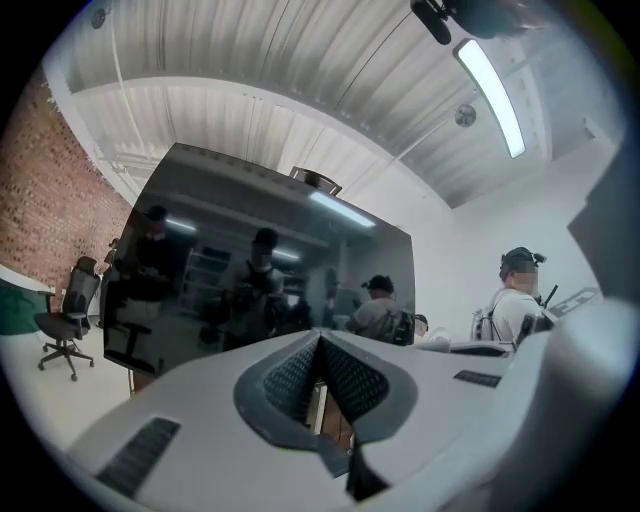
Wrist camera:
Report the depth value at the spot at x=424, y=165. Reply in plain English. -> Approximately 174 cm.
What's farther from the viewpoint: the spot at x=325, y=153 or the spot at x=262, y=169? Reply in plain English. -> The spot at x=325, y=153 is the more distant one.
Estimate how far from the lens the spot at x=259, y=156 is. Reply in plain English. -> About 192 cm.
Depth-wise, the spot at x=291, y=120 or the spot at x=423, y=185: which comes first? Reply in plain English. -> The spot at x=291, y=120, it seems.
